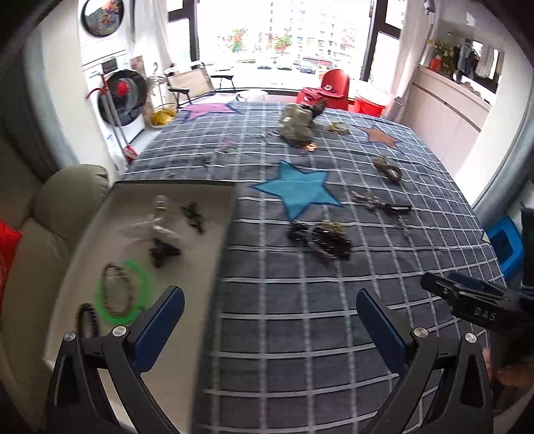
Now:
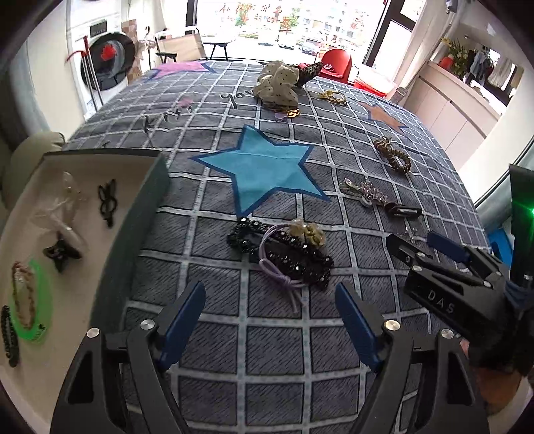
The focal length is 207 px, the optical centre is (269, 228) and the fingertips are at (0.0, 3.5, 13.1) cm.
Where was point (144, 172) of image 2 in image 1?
[227, 197]
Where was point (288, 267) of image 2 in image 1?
[326, 247]
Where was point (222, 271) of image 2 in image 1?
[286, 253]
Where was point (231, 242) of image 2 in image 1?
[289, 236]
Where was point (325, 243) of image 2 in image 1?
[346, 233]
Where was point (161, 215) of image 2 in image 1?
[237, 224]
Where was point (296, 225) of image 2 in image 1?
[327, 223]
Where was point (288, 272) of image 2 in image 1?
[326, 250]
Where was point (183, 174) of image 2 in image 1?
[246, 197]
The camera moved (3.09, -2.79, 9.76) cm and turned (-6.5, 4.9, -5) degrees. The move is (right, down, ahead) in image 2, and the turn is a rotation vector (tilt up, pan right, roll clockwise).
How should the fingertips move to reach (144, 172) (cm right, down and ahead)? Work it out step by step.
Match in image 1: (227, 197)
Lens distortion: too large to triangulate
Estimated depth ~ 14.9 cm
Right of the camera ~ -10.8 cm
Down from the camera ~ -4.8 cm
From the fingertips = (right, down, depth) - fingertips = (-10.8, -4.8, 14.9) - (0.0, 3.5, 13.1) = (-10.8, -8.3, 1.8) cm
If I closed now, would that point be between the fingertips? no
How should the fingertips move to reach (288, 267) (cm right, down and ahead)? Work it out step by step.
Match in image 1: (326, 247)
Lens distortion: small
Without the rotation = (326, 247) rotated by (6.5, -4.9, 5) degrees = (306, 227)
Disparity in y = 227 - 267 = -40 px
Pixels from centre = 227 - 228 = -1 px
Depth = (focal length * move down - pixels from centre * move ahead) / disparity = (207 * (-2.79) - (-1) * 9.76) / (-40) = (-577.53 - (-9.76)) / (-40) = -567.77 / (-40) = 14.2 cm
Right of the camera = (x - centre x) * depth / focal length = (288 - 269) * 14.2 / 207 = 1.3 cm
Down from the camera = (y - centre y) * depth / focal length = (267 - 228) * 14.2 / 207 = 2.7 cm
From the fingertips = (right, down, depth) - fingertips = (1.3, 2.7, 14.2) - (0.0, 3.5, 13.1) = (1.3, -0.8, 1.1) cm
If I closed now, would that point be between the fingertips? maybe
